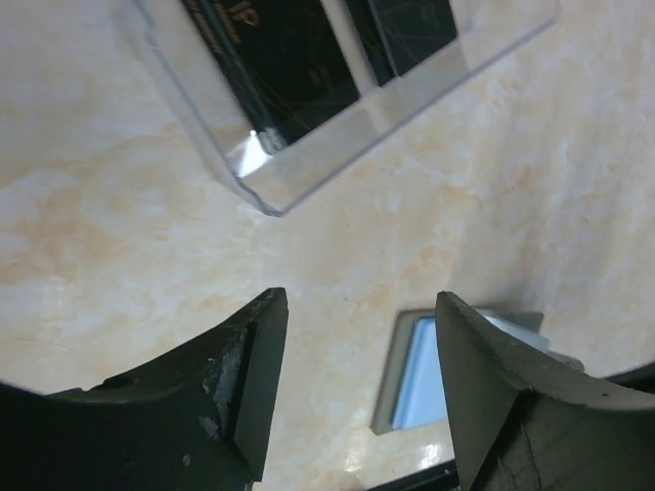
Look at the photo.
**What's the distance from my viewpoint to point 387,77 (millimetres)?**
259 mm.

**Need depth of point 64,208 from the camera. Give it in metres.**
Depth: 0.203 m.

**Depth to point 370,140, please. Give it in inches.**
I'd estimate 10.7 in.

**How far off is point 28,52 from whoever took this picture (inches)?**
That's 7.1 in.

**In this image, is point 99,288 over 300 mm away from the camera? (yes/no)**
no

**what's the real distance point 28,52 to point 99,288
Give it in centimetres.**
I'd say 10.5 cm.

